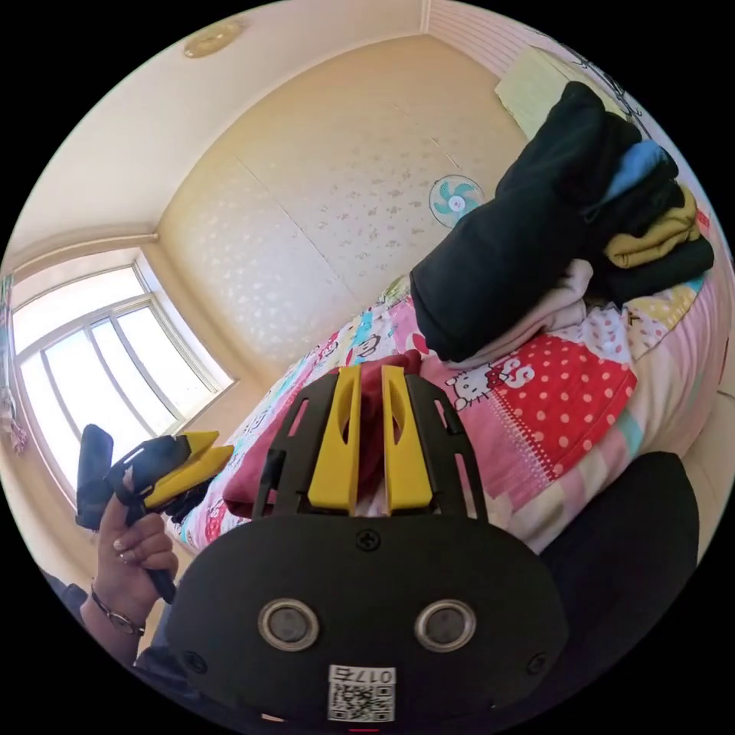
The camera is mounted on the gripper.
Question: Please give distance of point 504,294 from point 258,364.
a. 513.9 cm
b. 128.1 cm
c. 256.6 cm
d. 64.0 cm
Answer: c

Question: Please give distance of point 200,360 from point 527,306.
a. 145.0 cm
b. 272.8 cm
c. 77.1 cm
d. 513.1 cm
Answer: b

Question: Please give distance of point 373,338 from point 266,374.
a. 107.4 cm
b. 185.2 cm
Answer: b

Question: Depth to point 504,294, please.
a. 23.5 cm
b. 50.8 cm
Answer: a

